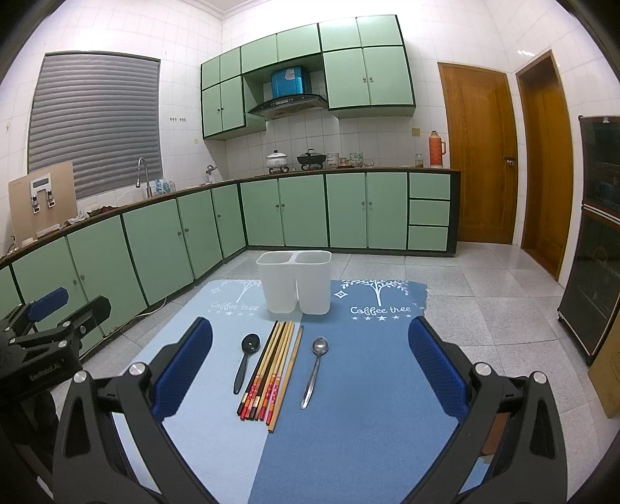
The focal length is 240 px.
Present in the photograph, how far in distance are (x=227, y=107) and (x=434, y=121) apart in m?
2.225

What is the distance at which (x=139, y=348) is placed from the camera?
1052mm

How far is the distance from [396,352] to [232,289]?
0.453 meters

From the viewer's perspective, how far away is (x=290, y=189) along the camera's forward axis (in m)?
2.179

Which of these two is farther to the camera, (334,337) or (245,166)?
(245,166)

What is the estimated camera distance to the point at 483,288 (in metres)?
1.347

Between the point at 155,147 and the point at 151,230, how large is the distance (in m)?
1.054

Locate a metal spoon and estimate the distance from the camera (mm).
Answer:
(315,368), 350 mm

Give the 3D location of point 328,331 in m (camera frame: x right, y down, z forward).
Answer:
(0.034, 0.151, 0.443)

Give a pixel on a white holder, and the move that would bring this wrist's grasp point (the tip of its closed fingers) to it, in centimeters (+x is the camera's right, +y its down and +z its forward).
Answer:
[294,280], offset (-3.4, 1.9, 35.5)

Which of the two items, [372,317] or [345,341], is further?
[372,317]

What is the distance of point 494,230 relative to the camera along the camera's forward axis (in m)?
2.081

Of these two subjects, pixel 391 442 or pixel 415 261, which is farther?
pixel 415 261

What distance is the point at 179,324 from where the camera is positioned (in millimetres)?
478

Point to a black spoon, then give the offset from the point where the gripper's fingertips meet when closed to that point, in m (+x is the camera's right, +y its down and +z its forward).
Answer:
(243, 360), offset (-0.115, 0.146, 0.238)

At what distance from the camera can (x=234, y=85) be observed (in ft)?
6.667

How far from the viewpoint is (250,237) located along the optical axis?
2.529m

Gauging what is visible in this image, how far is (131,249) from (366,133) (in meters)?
2.373

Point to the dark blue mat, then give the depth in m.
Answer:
(368,387), 0.304 m

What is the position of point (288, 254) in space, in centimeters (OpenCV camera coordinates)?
(-4.9, 0.2, 52.7)

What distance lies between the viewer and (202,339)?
10.0cm
